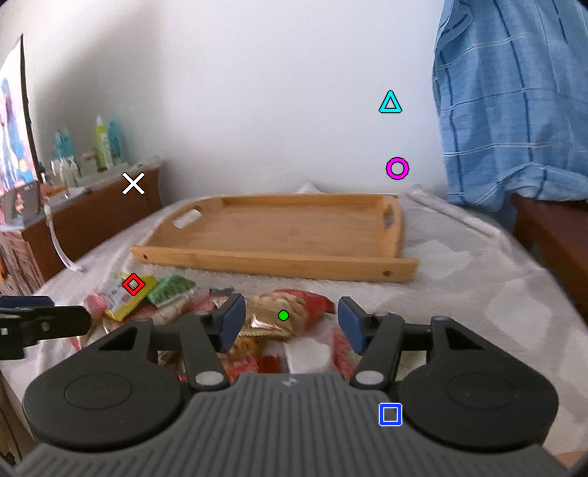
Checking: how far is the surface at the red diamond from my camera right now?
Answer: around 26.9 centimetres
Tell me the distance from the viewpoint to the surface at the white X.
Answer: around 66.7 centimetres
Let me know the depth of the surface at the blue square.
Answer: around 4.3 centimetres
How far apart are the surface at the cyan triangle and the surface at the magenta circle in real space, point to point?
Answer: around 16.5 centimetres
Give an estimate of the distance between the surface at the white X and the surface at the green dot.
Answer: around 67.4 centimetres
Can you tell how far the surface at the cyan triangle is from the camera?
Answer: around 56.4 centimetres
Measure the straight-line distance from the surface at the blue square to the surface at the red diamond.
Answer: around 29.9 centimetres
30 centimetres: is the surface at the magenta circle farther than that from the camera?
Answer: yep
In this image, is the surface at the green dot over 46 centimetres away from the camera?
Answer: nope
